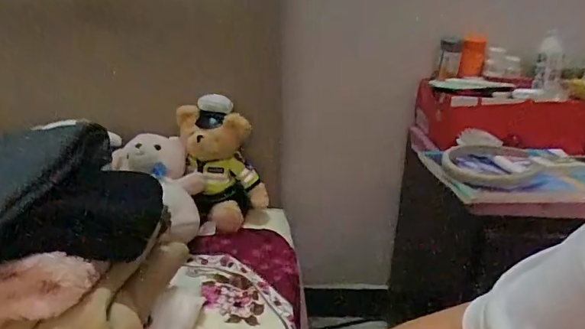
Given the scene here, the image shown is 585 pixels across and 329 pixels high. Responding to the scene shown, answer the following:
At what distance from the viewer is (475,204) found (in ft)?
2.412

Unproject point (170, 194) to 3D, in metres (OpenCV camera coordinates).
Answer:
(-0.219, 0.054, 0.817)

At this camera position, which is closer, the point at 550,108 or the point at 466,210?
the point at 466,210

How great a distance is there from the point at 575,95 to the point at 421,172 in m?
0.471

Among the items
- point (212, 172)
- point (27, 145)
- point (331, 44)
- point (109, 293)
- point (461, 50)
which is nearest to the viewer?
point (109, 293)

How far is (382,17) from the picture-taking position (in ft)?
2.420

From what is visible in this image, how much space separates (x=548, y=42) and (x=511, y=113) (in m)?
0.202

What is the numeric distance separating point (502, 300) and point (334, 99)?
0.684m

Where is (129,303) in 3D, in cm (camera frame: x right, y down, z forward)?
(-17.6, 15.0, 49.1)

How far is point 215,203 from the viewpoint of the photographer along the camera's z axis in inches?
36.38

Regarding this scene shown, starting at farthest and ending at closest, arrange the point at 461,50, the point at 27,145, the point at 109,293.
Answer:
the point at 461,50 → the point at 27,145 → the point at 109,293

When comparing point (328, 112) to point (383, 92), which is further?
point (383, 92)

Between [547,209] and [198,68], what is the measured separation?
0.642 m

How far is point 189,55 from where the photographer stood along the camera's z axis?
2.586ft

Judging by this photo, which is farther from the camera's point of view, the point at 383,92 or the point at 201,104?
the point at 383,92

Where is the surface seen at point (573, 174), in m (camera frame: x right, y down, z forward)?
(0.486, 0.018, 0.783)

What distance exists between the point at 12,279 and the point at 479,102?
86.5 centimetres

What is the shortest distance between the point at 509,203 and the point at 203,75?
0.573m

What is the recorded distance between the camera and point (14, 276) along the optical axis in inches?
17.73

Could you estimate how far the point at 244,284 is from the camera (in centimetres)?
75.1

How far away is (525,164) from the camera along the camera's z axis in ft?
2.723

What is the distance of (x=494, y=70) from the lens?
111.2 cm

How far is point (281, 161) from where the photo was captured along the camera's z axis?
1.056 m
